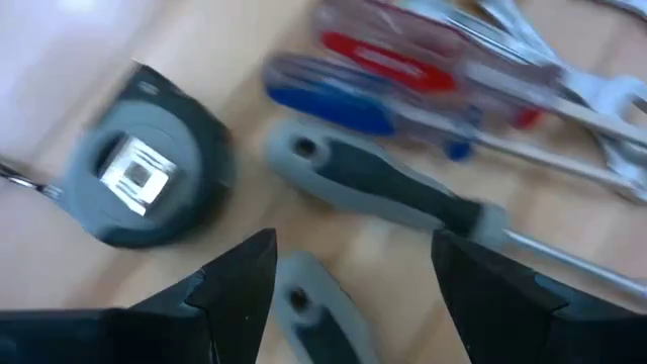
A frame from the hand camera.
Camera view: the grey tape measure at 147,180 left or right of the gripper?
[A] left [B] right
[A]
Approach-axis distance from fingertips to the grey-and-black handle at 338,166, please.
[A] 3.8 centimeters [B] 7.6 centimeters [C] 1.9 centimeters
[C]
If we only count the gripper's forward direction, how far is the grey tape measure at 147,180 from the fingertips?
1.4 centimeters
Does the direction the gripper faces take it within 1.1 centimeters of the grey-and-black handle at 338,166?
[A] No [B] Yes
[A]
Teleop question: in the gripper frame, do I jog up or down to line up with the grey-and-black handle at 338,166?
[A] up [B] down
[A]
